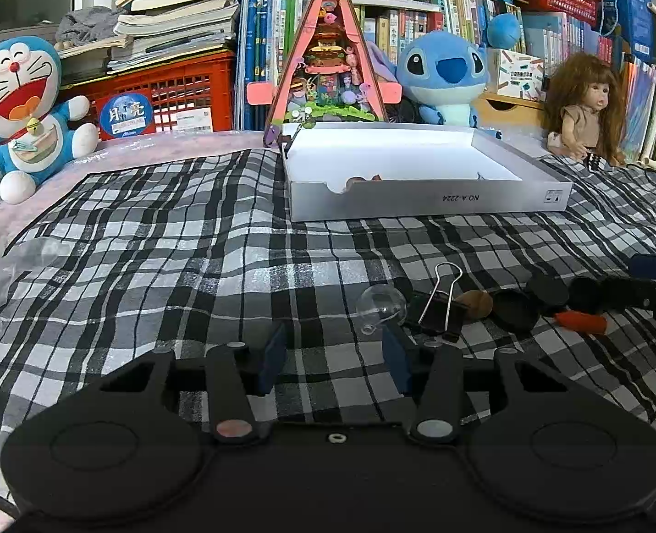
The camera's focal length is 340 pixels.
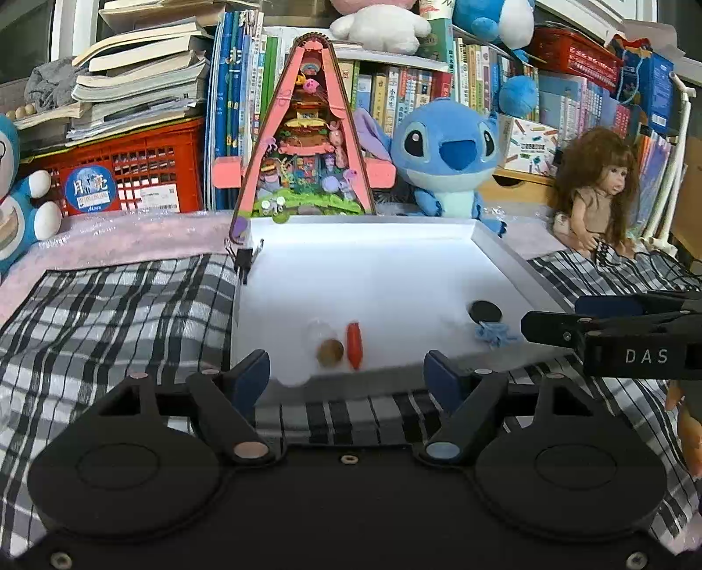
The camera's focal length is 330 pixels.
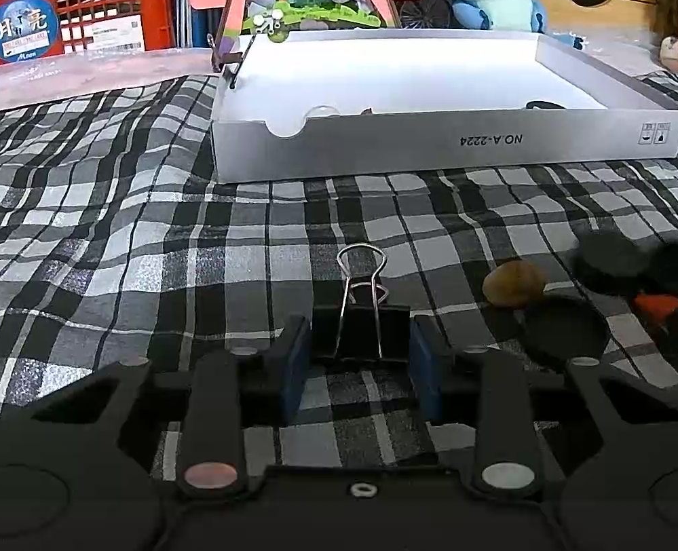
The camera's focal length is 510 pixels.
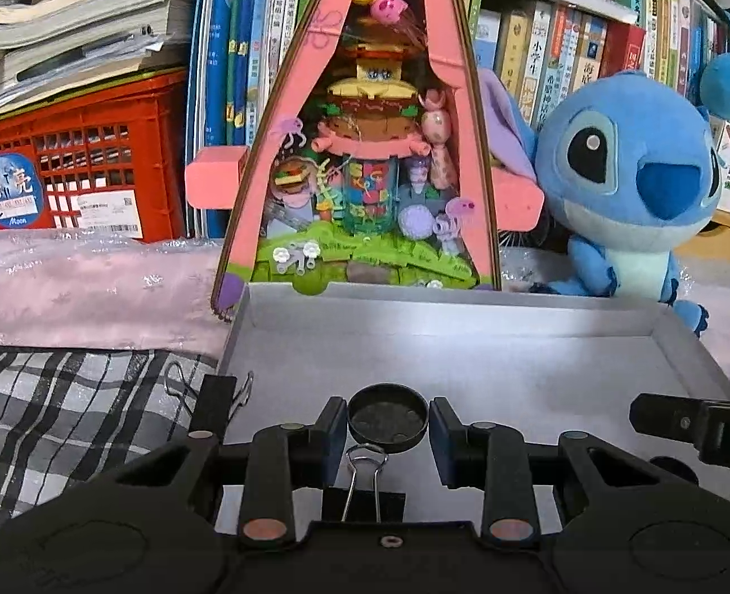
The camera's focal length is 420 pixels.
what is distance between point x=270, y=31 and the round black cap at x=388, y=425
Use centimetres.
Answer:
around 26.7 cm
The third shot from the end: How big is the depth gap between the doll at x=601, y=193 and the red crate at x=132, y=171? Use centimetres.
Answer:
around 6.0 cm
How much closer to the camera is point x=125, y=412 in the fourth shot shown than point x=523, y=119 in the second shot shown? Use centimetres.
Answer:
28.3 cm
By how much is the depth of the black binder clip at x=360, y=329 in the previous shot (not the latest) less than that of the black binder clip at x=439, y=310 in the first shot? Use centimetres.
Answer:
2.8 cm
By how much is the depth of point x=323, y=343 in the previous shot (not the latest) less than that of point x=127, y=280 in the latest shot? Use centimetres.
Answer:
10.7 cm
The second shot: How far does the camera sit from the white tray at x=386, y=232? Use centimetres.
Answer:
around 39.8 cm
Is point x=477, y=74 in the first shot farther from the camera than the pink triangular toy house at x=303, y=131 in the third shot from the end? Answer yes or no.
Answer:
yes
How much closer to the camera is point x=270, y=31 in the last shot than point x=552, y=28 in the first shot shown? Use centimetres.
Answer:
23.0 cm
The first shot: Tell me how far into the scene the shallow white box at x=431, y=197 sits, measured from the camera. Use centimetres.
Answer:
around 27.5 cm
